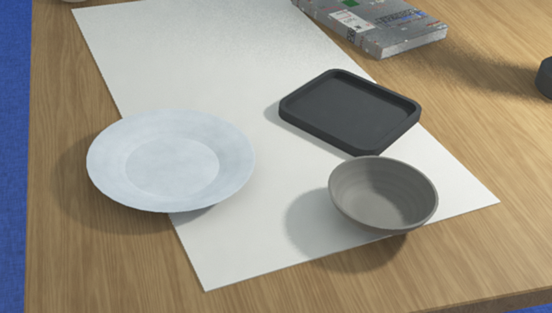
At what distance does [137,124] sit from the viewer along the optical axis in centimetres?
74.9

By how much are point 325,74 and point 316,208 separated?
9.90 inches

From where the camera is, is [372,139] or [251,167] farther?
[372,139]

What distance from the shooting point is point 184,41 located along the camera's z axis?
93.9cm

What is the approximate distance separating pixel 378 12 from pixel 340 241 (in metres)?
0.49

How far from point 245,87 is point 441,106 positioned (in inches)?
10.22

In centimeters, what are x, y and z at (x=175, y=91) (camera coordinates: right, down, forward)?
(-12.9, -8.3, 83.4)

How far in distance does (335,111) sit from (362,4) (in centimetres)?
29.1

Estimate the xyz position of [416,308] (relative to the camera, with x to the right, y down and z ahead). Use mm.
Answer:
(127, 137, 587)

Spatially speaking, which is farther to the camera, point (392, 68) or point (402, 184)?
point (392, 68)

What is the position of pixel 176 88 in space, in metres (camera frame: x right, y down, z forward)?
(-0.128, -0.088, 0.840)

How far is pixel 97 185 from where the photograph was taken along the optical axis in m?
0.66

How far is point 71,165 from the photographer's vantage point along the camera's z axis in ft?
2.32

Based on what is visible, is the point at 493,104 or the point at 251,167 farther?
the point at 493,104

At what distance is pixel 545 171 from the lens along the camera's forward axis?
76.2 cm

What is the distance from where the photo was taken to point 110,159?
70.1 centimetres

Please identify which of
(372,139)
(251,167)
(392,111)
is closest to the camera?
(251,167)

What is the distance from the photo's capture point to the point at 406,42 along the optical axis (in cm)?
95.5

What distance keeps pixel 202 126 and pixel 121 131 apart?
9.3 cm

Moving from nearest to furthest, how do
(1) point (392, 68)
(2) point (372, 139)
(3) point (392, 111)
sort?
(2) point (372, 139), (3) point (392, 111), (1) point (392, 68)

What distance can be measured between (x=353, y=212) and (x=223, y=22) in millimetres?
446

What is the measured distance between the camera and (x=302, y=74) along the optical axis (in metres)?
0.89

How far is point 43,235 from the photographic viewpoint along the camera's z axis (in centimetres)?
62.4
